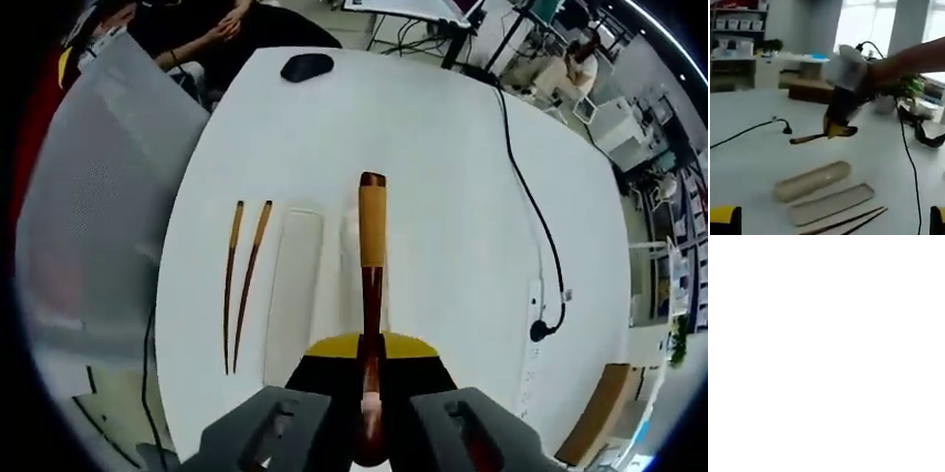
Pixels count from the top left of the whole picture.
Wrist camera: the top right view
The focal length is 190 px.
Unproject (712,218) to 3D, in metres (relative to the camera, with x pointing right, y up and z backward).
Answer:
(-0.065, -0.054, -0.081)

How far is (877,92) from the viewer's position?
38.2 centimetres

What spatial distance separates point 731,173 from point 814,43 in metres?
5.600

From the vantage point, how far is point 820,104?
1.099 metres

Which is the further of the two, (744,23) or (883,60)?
(744,23)

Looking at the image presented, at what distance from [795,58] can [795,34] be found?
8.813ft

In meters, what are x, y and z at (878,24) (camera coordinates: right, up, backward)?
(0.991, 1.877, -3.465)

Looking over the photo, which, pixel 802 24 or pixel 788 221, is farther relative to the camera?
pixel 802 24

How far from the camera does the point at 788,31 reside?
5.472 metres

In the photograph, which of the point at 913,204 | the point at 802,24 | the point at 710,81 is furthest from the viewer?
the point at 802,24

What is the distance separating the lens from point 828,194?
0.457 meters

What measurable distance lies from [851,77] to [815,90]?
0.785m

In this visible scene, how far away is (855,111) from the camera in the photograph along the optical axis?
0.385 meters

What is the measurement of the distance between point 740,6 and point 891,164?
19.505 ft

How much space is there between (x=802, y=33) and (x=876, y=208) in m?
6.117

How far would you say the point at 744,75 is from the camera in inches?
178.02

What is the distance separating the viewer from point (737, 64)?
461.9cm

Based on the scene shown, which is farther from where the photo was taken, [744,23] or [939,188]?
[744,23]

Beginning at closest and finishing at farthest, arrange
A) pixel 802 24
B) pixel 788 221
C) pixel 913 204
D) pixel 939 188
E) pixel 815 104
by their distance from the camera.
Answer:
1. pixel 788 221
2. pixel 913 204
3. pixel 939 188
4. pixel 815 104
5. pixel 802 24

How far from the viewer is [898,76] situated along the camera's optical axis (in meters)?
0.362

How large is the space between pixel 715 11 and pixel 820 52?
11.354 ft

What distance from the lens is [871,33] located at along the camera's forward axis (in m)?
3.623

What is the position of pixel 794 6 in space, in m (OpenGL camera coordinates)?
(-1.089, 3.467, -5.277)
